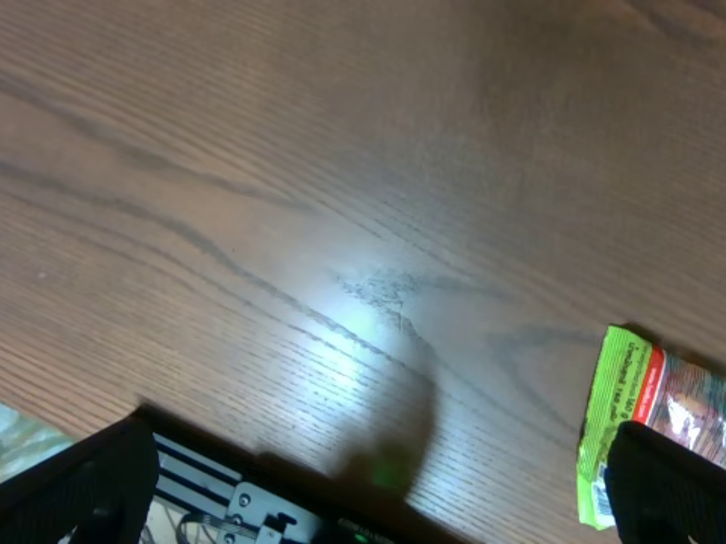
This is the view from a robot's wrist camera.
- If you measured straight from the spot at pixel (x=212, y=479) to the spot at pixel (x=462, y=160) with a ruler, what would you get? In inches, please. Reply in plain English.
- That's roughly 11.8 inches.
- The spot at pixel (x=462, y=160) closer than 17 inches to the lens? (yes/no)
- yes
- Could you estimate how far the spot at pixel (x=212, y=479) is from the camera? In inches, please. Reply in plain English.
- I'd estimate 14.9 inches.
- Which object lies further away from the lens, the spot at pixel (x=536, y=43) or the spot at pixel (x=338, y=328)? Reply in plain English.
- That's the spot at pixel (x=338, y=328).
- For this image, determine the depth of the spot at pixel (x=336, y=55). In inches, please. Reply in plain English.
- The spot at pixel (x=336, y=55) sits about 12.7 inches away.
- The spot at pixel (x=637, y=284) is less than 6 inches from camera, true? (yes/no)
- no
